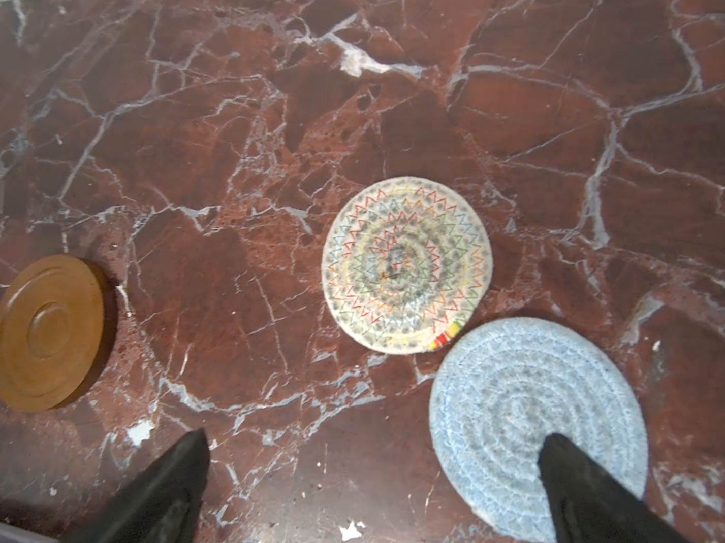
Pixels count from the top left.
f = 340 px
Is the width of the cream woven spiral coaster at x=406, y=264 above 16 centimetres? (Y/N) N
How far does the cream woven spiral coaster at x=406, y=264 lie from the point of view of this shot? 21.7 centimetres
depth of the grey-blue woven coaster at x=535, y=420 18.4 centimetres
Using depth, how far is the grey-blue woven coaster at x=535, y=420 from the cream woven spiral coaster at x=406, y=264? 10.7 centimetres
